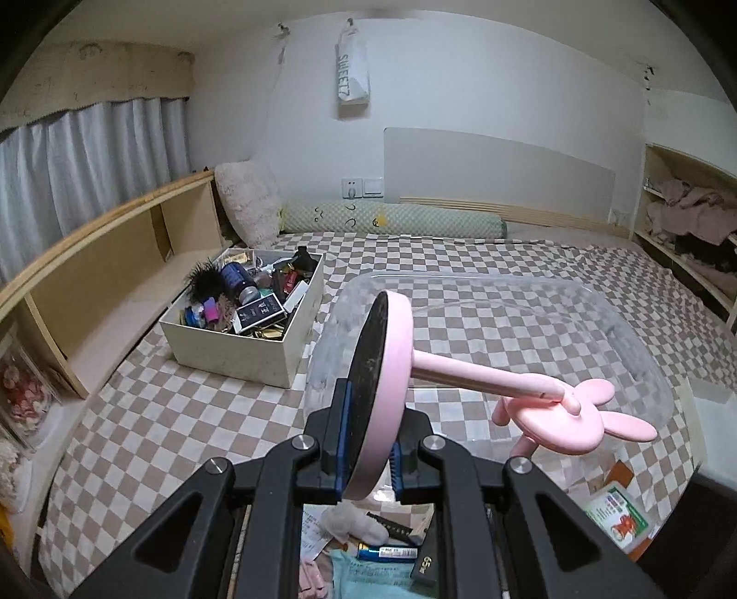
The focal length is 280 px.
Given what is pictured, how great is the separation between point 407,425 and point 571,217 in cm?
142.2

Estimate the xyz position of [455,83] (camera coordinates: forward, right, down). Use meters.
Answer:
(0.764, 0.341, -0.889)

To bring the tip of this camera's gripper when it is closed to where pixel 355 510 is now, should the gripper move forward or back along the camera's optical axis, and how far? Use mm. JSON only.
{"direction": "forward", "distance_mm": 131}

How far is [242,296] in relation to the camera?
0.453 metres

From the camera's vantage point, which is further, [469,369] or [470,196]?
[470,196]

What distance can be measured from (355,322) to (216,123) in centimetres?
118.6

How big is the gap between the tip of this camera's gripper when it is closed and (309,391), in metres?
0.102

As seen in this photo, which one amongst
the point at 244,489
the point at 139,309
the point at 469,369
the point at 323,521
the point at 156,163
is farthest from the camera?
the point at 156,163

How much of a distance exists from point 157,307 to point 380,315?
72.4cm

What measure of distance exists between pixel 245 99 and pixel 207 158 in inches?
12.52

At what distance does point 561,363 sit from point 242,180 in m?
1.018

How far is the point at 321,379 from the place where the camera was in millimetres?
228

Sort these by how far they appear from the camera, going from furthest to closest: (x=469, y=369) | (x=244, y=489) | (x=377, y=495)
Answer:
(x=377, y=495) > (x=469, y=369) > (x=244, y=489)

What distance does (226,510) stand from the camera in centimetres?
5.3

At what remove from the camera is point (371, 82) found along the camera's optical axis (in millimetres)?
793

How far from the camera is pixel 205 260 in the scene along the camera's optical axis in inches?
31.67

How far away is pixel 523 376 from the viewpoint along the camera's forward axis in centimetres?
11.9

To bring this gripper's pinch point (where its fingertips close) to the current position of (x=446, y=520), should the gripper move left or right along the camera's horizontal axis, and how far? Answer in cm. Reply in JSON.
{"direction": "right", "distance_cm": 1.8}

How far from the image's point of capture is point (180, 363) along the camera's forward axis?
47.3cm

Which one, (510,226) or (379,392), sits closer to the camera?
(379,392)

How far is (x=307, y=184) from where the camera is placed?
105.8 centimetres

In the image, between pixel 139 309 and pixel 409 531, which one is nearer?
pixel 409 531

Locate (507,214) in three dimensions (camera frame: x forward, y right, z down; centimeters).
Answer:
(105.4, 61.0, -43.8)

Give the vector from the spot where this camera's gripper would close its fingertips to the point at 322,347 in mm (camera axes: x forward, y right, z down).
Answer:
(129, -40, -5)

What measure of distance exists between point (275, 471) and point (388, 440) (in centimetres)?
3.3

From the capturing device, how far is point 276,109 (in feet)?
2.835

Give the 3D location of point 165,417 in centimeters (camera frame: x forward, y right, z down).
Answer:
(37.0, -34.2, 17.3)
